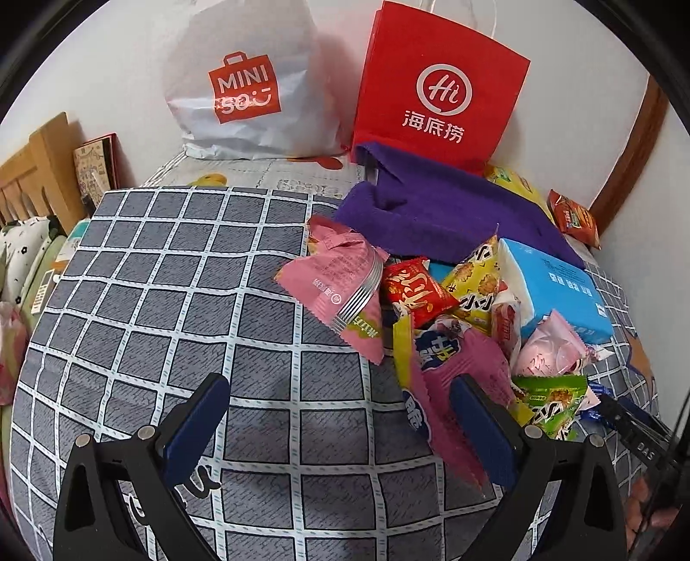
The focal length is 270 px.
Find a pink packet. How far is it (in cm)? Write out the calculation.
Position in the image: (341, 281)
Edges: (322, 322), (375, 247)
Span in pixels = √((375 - 322)² + (322 - 247)²) = 92 px
Actual span ≈ 5.7 cm
Depth = focal length × actual span / span in pixels = 270 × 5.7 / 92 = 16.7 cm
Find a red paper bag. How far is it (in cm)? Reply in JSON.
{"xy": [436, 95], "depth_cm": 27.7}
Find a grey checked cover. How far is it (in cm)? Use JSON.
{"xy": [181, 302], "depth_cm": 17.0}
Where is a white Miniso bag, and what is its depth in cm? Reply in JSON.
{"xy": [246, 86], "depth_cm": 24.2}
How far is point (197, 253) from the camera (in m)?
0.200
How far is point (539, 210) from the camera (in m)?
0.355
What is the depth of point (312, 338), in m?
0.174
